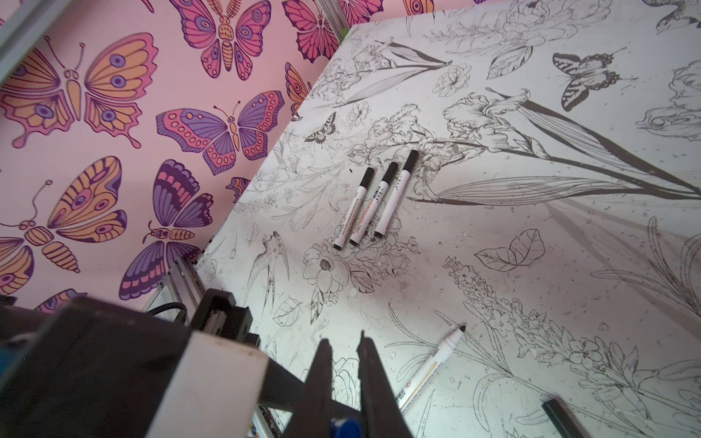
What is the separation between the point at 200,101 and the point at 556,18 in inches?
25.54

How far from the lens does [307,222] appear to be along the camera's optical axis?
1.456ft

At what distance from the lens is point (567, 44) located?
331 millimetres

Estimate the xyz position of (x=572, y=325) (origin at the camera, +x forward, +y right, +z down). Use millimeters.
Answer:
(221, 205, 94)

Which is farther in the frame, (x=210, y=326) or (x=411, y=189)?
(x=411, y=189)

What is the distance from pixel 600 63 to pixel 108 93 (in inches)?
29.55

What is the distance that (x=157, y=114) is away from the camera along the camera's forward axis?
49.8 centimetres

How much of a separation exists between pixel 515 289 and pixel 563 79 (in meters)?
0.264

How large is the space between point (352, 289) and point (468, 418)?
0.175m

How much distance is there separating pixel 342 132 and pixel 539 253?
37.2cm

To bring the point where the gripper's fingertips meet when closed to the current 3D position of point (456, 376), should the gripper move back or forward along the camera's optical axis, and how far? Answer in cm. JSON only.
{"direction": "forward", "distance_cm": 15.3}

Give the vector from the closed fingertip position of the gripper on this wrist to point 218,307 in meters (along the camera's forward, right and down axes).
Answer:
(0.044, -0.069, -0.001)

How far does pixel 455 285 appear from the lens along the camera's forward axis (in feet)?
0.921

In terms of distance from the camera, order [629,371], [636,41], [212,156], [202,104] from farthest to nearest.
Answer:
[212,156], [202,104], [636,41], [629,371]

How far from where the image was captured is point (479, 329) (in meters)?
0.253

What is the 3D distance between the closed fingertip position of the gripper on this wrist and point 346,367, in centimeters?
24.7

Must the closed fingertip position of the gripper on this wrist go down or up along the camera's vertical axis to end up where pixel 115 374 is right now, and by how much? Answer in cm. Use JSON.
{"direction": "up", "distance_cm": 2.1}

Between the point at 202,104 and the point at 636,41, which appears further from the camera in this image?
the point at 202,104

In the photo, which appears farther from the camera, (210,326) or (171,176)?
(171,176)

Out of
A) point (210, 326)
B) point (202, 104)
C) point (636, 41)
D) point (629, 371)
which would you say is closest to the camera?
point (210, 326)

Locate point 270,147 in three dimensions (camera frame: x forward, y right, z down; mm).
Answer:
(688, -204, -172)

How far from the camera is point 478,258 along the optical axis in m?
0.280

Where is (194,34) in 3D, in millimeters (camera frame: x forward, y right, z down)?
(497, -301, -337)

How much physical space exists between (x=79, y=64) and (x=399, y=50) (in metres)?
0.570

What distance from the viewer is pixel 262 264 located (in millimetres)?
459

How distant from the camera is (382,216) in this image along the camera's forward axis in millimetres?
354

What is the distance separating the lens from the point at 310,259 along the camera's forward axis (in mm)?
405
